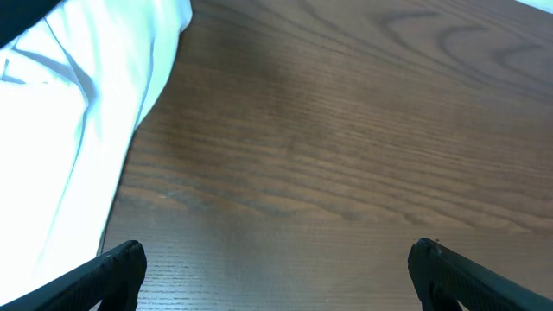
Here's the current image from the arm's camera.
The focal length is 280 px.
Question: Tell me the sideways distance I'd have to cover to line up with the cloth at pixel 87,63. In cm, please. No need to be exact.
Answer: left 15

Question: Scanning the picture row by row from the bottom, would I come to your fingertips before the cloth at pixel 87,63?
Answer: yes

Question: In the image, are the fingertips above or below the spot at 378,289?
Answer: above

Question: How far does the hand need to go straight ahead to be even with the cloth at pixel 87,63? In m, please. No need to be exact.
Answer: 0.16

